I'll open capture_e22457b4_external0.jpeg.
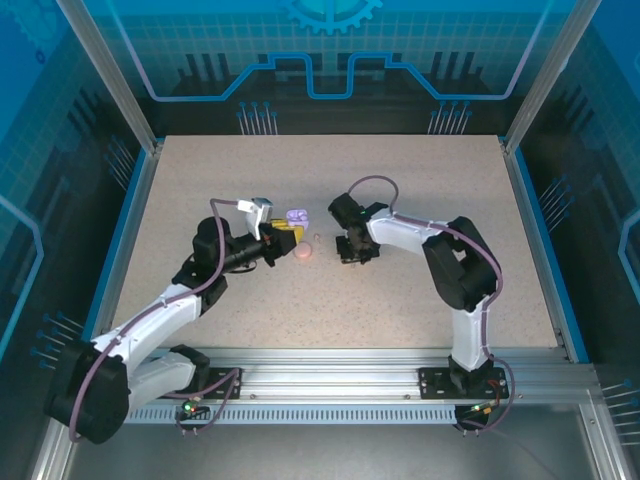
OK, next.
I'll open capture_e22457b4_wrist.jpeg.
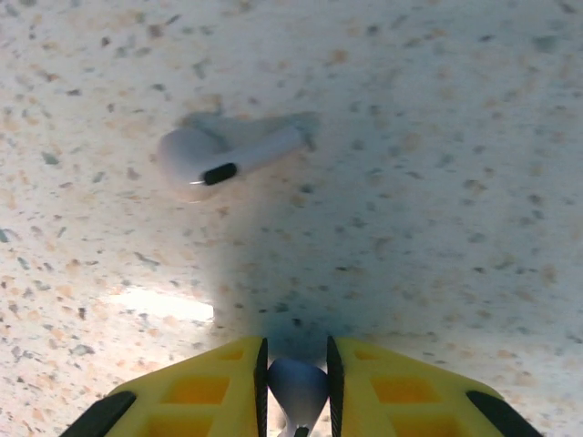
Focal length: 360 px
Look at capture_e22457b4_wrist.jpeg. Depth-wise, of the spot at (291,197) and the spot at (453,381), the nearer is the spot at (453,381).
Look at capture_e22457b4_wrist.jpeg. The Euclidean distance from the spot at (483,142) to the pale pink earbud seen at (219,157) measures fifty-eight millimetres.
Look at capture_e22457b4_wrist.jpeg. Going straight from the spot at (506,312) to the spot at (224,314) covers seventy-two millimetres.
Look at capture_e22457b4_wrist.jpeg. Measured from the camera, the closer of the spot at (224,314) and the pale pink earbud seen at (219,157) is the pale pink earbud seen at (219,157).
